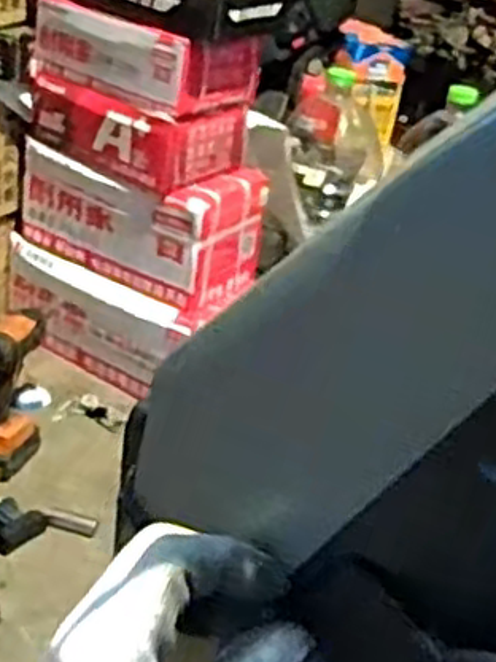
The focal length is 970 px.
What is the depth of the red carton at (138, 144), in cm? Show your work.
Opposite edges: (30, 126), (244, 156)
True span ~ 36.8 cm
Span in the image = sqrt((244 - 30)**2 + (156 - 126)**2) = 216 px
Distance from the camera = focal length * true span / span in the image = 970 * 36.8 / 216 = 165.3 cm
